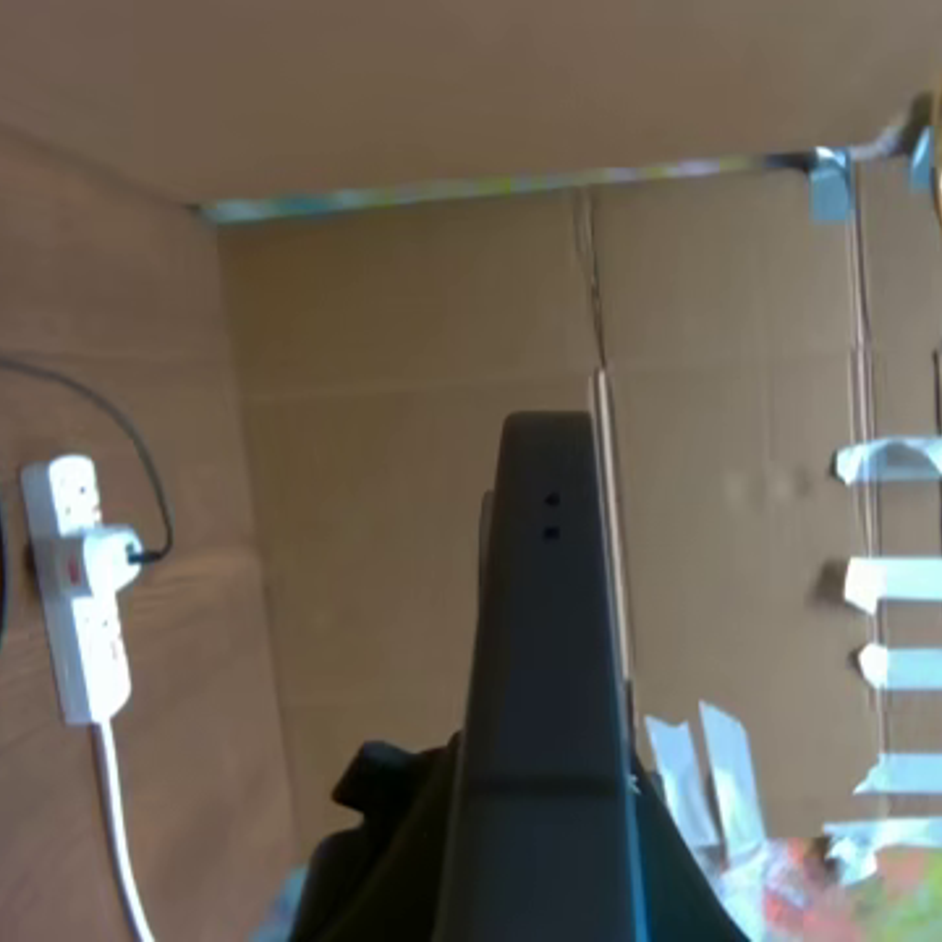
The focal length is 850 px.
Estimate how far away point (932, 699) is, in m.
1.022
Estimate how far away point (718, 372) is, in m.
0.991
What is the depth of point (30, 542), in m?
0.631
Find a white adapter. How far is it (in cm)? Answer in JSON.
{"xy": [85, 550], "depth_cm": 62.0}
